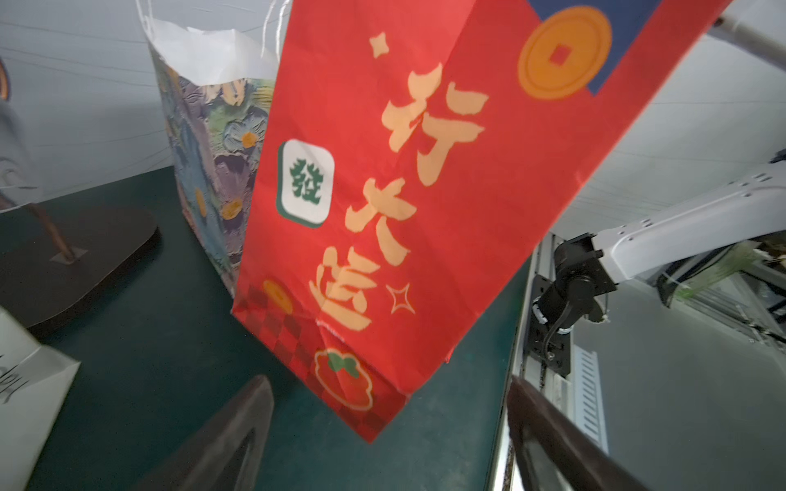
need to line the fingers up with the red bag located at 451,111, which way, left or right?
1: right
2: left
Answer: 1
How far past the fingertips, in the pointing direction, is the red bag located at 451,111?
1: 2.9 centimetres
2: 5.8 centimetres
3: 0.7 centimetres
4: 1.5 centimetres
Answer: 1
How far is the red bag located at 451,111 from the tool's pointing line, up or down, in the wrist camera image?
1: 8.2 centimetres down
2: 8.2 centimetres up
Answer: 2
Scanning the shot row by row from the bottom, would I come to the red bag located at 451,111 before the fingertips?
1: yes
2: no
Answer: 2
